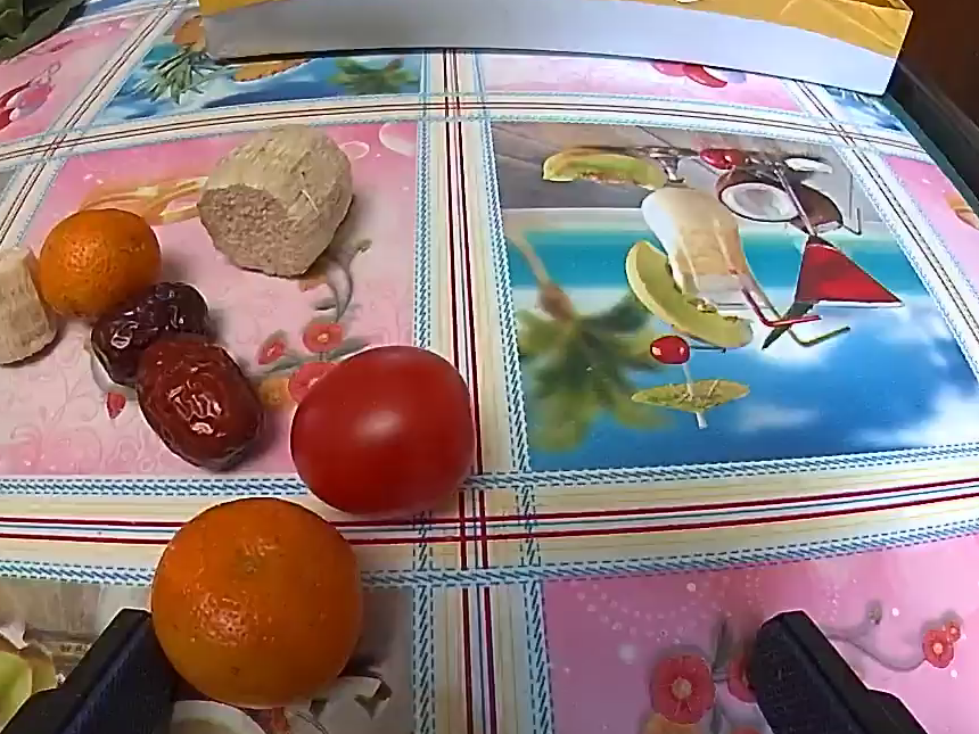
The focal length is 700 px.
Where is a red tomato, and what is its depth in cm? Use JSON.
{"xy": [380, 436], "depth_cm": 11.2}
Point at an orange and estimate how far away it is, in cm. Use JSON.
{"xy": [254, 591], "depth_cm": 9.5}
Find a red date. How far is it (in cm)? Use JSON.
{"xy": [197, 395], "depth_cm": 12.6}
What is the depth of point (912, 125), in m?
0.23
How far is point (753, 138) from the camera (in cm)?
21.0
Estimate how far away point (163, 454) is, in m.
0.14
